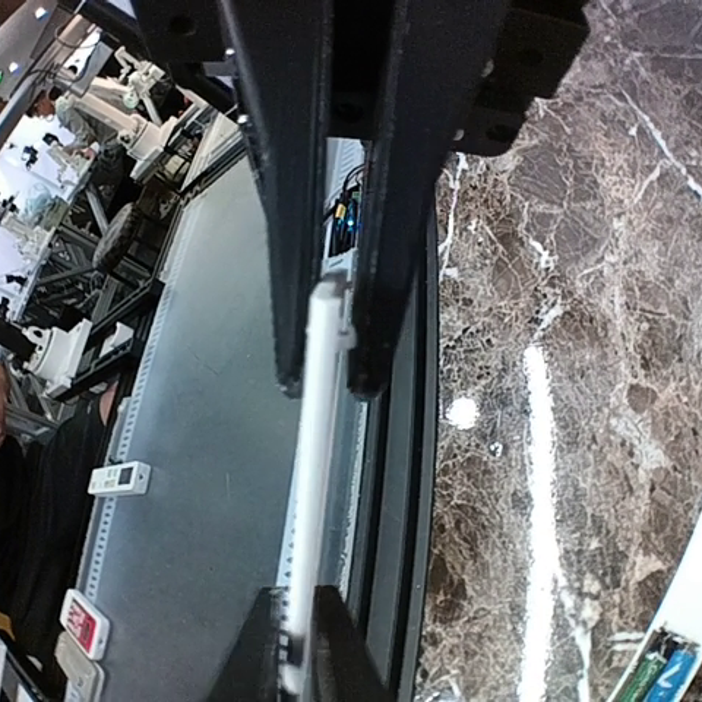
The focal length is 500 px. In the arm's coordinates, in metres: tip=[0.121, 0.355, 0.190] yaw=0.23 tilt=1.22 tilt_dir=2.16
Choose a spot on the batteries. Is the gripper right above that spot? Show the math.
Batteries: pixel (657, 676)
Going straight down, the gripper lands at: (562, 613)
Gap right in the image ≈ 0.045 m
Gap up in the image ≈ -0.039 m
Image right, in the arm's axes = (cos(yaw), sin(yaw)) = (cos(0.23), sin(0.23)) = (0.974, 0.228)
Image up, in the arm's axes = (-sin(yaw), cos(yaw)) = (-0.228, 0.974)
Move = gap right · image right + gap up · image up = 0.045 · (0.974, 0.228) + (-0.039) · (-0.228, 0.974) = (0.053, -0.028) m
Goal = tip + move = (0.121, 0.355) + (0.053, -0.028) = (0.174, 0.327) m
Distance to move = √(0.053² + (-0.028)²) = 0.060 m
Lined up (within 0.02 m)? 0.060 ≥ 0.02, so no
